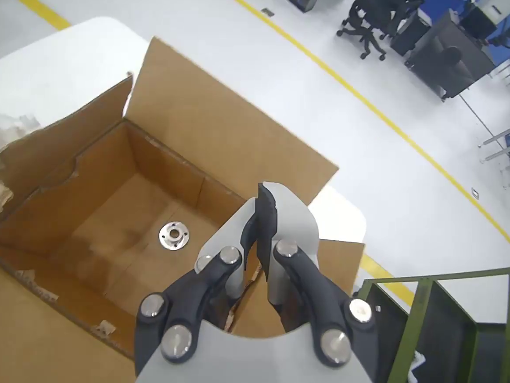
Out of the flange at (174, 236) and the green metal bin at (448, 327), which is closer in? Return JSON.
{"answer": "flange"}

